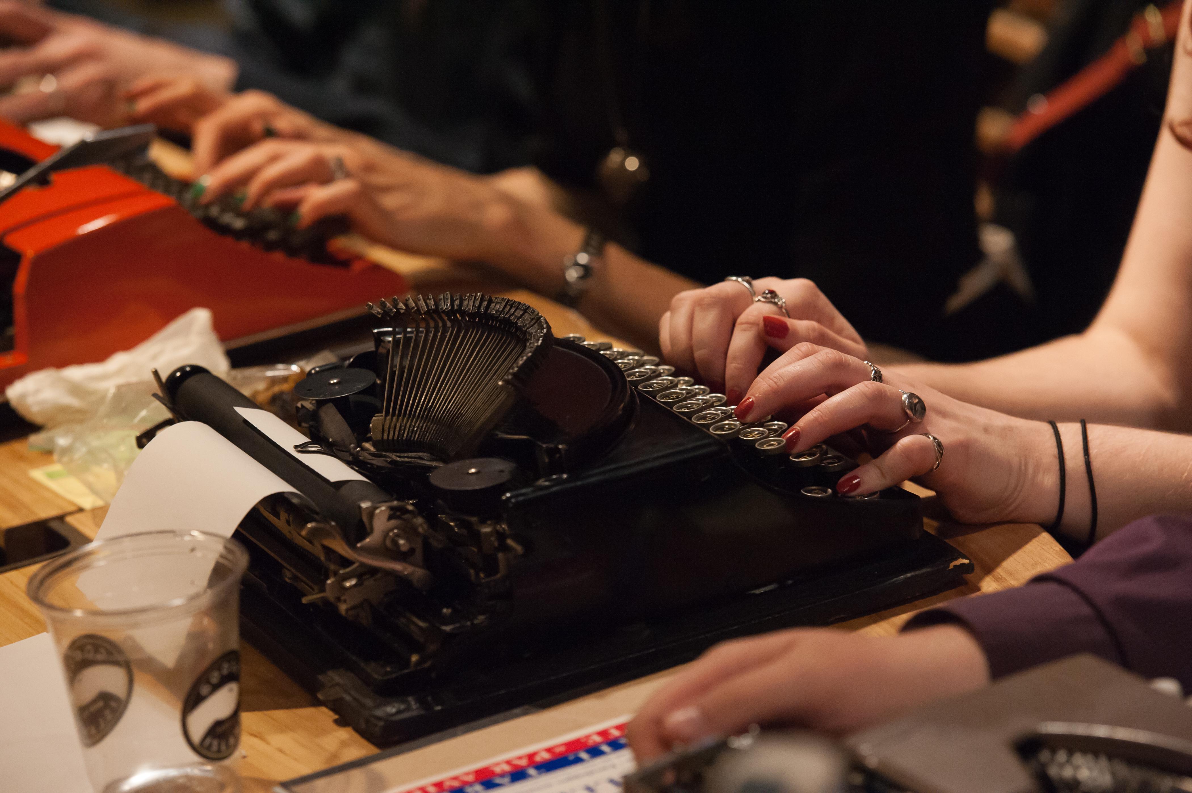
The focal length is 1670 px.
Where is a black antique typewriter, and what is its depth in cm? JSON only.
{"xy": [537, 521], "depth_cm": 66.2}
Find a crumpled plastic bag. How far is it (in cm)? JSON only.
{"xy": [104, 438], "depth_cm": 89.1}
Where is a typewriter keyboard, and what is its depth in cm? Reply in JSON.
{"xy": [732, 432], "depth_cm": 71.4}
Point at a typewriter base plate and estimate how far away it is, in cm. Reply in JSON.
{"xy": [593, 647], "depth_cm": 68.6}
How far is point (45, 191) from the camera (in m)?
1.028
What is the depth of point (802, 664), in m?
0.579
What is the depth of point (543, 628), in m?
0.677
